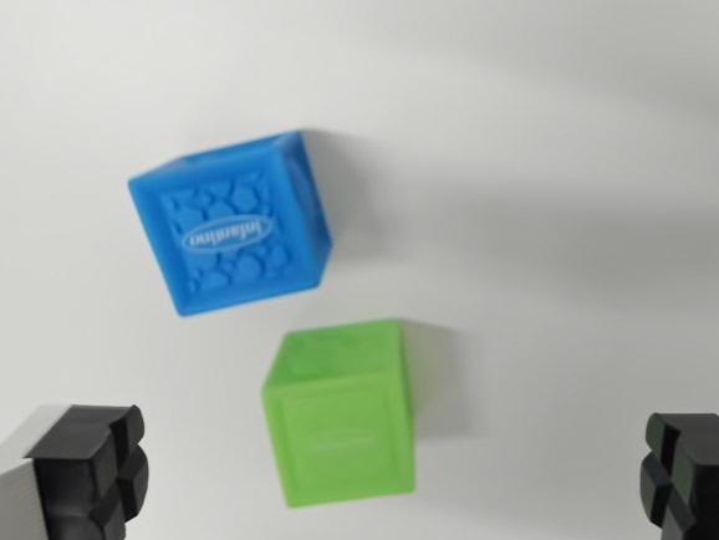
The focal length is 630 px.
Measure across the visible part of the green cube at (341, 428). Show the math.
Actual size ≈ 7.5 cm
Edges: (328, 328), (351, 499)
Size in pixels = sqrt((351 - 328)^2 + (499 - 328)^2) = 173 px
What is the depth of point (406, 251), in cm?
28.1
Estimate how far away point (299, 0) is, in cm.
24.9
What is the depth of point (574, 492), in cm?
31.9
